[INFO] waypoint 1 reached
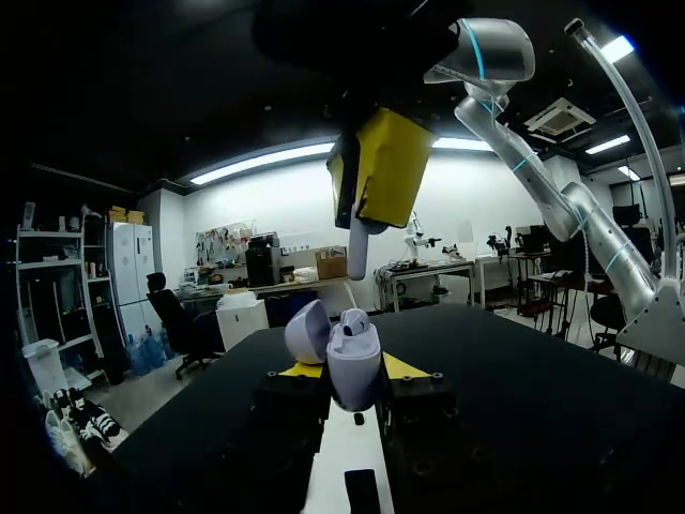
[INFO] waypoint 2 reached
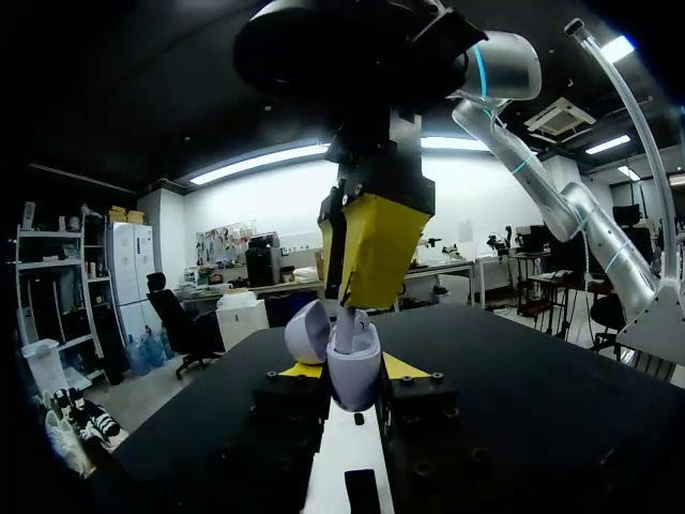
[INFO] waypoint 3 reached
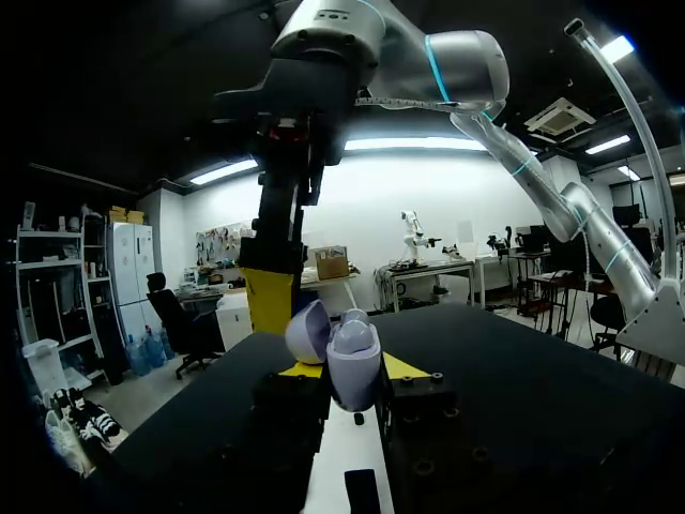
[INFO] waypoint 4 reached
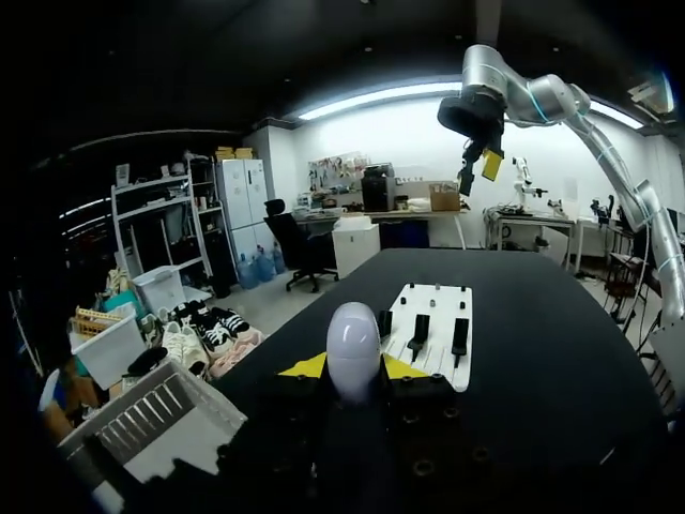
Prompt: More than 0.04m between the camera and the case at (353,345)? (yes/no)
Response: yes

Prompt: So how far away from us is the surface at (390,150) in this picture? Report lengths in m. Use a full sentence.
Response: The surface at (390,150) appears at a camera distance of 3.02m.

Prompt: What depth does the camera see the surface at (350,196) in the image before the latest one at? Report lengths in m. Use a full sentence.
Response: Judging by eye, the surface at (350,196) in the image before the latest one is 3.10m from the camera.

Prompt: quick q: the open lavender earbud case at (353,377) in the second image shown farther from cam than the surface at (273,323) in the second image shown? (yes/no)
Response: no

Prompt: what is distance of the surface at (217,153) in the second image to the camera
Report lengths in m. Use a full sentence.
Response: In camera coordinates, the surface at (217,153) in the second image has a depth of 2.56m.

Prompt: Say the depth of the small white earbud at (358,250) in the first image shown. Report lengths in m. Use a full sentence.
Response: Measured from the camera, the small white earbud at (358,250) in the first image shown is 0.08m away.

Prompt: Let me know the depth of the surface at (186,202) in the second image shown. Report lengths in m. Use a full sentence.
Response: The camera sees the surface at (186,202) in the second image shown at a depth of 3.05m.

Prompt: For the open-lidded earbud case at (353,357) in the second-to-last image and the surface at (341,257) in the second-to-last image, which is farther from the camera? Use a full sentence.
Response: Of the pair the open-lidded earbud case at (353,357) in the second-to-last image and the surface at (341,257) in the second-to-last image, the one farther out is the surface at (341,257) in the second-to-last image.

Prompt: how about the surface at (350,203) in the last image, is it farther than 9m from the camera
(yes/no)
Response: no

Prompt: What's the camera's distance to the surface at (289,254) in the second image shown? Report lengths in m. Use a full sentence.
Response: The surface at (289,254) in the second image shown has a depth from the camera of 2.99m.

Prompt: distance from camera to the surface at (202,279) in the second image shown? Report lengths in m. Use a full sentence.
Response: The distance between the lens and the surface at (202,279) in the second image shown is 2.96m.

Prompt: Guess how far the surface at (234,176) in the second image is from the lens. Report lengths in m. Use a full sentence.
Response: The camera sees the surface at (234,176) in the second image at a depth of 3.05m.

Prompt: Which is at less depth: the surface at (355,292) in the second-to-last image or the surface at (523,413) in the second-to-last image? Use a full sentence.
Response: For the surface at (355,292) in the second-to-last image versus the surface at (523,413) in the second-to-last image, closer to the camera is the surface at (523,413) in the second-to-last image.

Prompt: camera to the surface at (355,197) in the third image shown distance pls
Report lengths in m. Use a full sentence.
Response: The camera is separated from the surface at (355,197) in the third image shown by 3.10m.

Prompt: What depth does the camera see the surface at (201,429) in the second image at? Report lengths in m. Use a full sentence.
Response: Measured from the camera, the surface at (201,429) in the second image is 0.19m away.

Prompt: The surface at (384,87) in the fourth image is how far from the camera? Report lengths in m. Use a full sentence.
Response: The distance between the camera and the surface at (384,87) in the fourth image comes out to 2.32m.

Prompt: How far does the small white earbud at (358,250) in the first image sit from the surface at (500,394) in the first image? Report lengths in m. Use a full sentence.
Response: The distance of the surface at (500,394) in the first image from the small white earbud at (358,250) in the first image is about 0.28m.

